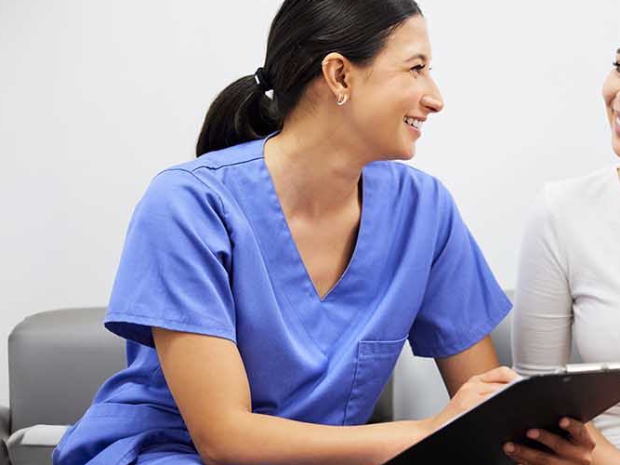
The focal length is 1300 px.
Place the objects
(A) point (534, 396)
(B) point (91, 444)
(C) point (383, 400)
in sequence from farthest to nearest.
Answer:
(C) point (383, 400)
(B) point (91, 444)
(A) point (534, 396)

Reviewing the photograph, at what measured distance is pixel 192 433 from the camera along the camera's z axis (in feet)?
5.17

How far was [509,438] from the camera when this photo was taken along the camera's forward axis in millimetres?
1590

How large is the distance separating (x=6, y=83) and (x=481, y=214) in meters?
0.95

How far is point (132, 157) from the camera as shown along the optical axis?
8.20 feet

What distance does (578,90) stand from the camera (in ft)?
8.12

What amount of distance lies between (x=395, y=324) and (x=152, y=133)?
0.91 m

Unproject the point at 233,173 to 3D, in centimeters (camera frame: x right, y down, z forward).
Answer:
(-10, -8, 171)

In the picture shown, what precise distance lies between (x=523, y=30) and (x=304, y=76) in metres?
0.89

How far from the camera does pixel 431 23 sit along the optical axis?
2474 millimetres

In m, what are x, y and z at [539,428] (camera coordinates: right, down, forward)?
(0.28, 0.24, 1.61)

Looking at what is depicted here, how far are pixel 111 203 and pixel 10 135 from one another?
0.24m

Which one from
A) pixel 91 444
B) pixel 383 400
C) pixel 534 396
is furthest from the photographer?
pixel 383 400

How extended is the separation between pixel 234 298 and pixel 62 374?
2.28 ft

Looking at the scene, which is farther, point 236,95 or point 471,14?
point 471,14

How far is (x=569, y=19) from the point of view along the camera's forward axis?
2.47 metres

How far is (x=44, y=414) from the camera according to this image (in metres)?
2.23

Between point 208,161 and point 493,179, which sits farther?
point 493,179

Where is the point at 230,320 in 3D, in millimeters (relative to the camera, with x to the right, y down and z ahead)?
(-99, 108, 1597)

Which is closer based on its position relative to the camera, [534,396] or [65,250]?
[534,396]

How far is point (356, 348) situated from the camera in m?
1.71

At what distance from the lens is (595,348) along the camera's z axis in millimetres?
1833

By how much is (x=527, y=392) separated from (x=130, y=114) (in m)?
1.31
